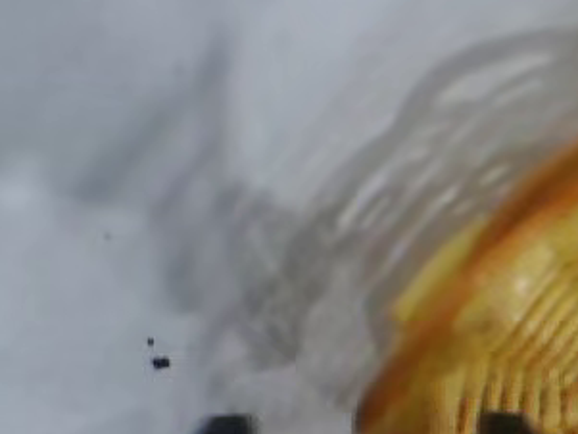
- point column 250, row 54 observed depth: 14.2 cm
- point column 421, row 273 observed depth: 15.1 cm
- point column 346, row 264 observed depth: 15.1 cm
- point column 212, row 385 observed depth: 15.6 cm
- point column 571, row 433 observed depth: 14.2 cm
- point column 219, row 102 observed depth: 14.3 cm
